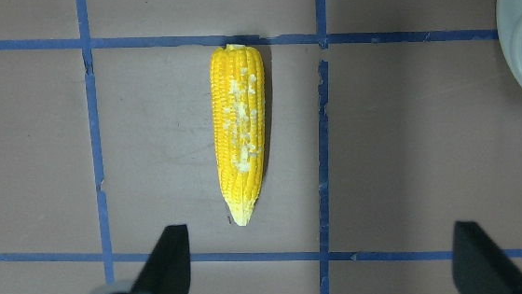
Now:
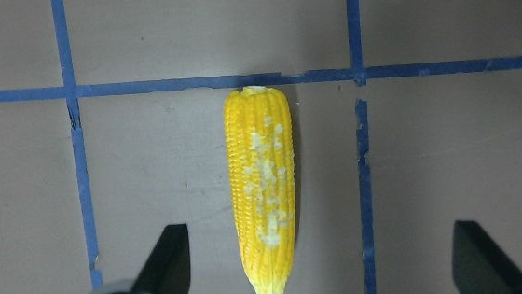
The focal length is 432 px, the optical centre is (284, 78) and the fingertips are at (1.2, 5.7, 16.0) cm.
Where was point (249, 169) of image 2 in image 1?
[227, 109]
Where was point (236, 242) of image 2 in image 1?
[216, 171]
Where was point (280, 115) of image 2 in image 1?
[254, 67]
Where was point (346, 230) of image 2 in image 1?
[306, 166]
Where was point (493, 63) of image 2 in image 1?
[431, 34]
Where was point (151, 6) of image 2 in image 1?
out of view
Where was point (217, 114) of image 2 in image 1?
[206, 67]
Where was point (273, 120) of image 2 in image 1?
[248, 71]
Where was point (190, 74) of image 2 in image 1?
[185, 33]
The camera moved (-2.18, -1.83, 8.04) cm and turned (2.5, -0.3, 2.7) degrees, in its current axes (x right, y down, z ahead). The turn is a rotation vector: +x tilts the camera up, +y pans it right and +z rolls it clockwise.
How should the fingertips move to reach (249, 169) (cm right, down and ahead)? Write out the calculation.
Match in image 1: (227, 109)
Lens distortion: small
Corrected for the turn = (227, 109) rotated by (-2.5, 0.3, -2.7) degrees = (231, 131)
Parallax in y = 131 - 169 = -38 px
Pixels from centre = 131 - 78 = 53 px
Depth = (focal length * move down - pixels from centre * move ahead) / parallax = (432 * (-1.83) - 53 * 8.04) / (-38) = (-790.56 - 426.12) / (-38) = -1216.68 / (-38) = 32.0 cm
Right of the camera = (x - centre x) * depth / focal length = (249 - 284) * 32.0 / 432 = -2.6 cm
Down from the camera = (y - centre y) * depth / focal length = (169 - 78) * 32.0 / 432 = 6.7 cm
Offset = (right, down, depth) - fingertips = (-2.6, 6.7, 32.0) - (1.2, 5.7, 16.0) = (-3.8, 1.0, 16.0) cm
Would closing now pinch that exact spot? no
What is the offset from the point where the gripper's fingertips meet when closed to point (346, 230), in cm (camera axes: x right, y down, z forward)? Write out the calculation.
Match in image 1: (306, 166)
Lens distortion: small
Corrected for the turn = (306, 166) rotated by (-2.5, 0.3, -2.7) degrees = (313, 185)
Parallax in y = 185 - 230 = -45 px
Pixels from centre = 185 - 78 = 107 px
Depth = (focal length * move down - pixels from centre * move ahead) / parallax = (432 * (-1.83) - 107 * 8.04) / (-45) = (-790.56 - 860.28) / (-45) = -1650.84 / (-45) = 36.7 cm
Right of the camera = (x - centre x) * depth / focal length = (346 - 284) * 36.7 / 432 = 5.3 cm
Down from the camera = (y - centre y) * depth / focal length = (230 - 78) * 36.7 / 432 = 12.9 cm
Offset = (right, down, depth) - fingertips = (5.3, 12.9, 36.7) - (1.2, 5.7, 16.0) = (4.1, 7.2, 20.7) cm
Would closing now pinch that exact spot? no
